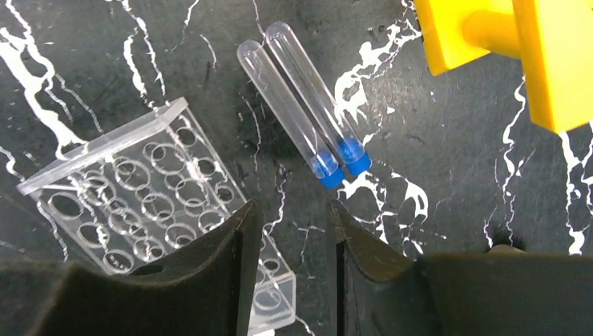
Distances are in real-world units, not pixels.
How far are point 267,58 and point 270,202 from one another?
81 mm

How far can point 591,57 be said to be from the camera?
7.7cm

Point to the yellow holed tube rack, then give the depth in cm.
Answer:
(530, 26), 7.7 cm

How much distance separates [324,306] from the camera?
242 millimetres

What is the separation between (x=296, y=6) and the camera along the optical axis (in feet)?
0.510

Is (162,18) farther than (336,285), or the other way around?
(162,18)

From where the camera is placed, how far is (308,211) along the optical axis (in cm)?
20.6

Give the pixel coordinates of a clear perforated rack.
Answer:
(142, 202)

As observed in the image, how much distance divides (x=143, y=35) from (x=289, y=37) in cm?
6.7

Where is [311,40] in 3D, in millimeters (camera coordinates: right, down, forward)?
(7, -60, 162)

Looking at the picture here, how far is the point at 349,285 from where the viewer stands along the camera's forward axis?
7.4 cm

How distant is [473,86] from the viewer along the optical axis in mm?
171

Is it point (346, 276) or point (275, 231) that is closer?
point (346, 276)

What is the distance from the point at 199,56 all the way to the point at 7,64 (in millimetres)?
91

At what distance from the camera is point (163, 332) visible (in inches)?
2.27

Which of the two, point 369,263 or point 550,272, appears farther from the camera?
point 369,263

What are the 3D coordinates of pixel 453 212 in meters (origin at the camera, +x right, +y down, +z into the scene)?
(0.095, 0.027, 0.206)

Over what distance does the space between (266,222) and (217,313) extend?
12.7cm

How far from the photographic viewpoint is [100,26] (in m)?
0.160
